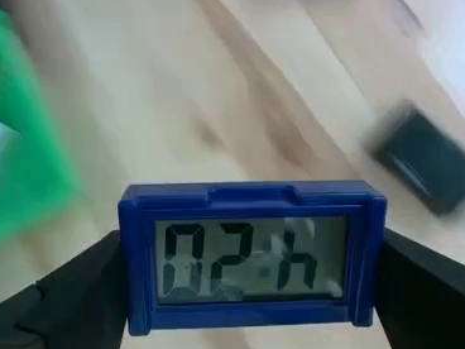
### At what distance from the camera does the blue digital clock appear? Measure in centimeters. No need to be exact. Return JSON.
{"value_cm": 10}

### Camera distance of the small black block located at [415, 152]? Measure in centimeters. No need to be exact. Return JSON.
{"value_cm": 22}

### Figure out the length of the blue digital clock. Measure in centimeters. No need to be exact. Return JSON.
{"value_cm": 6}

### What does the blue digital clock measure across? Measure in centimeters. No need to be exact. Return JSON.
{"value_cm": 3}

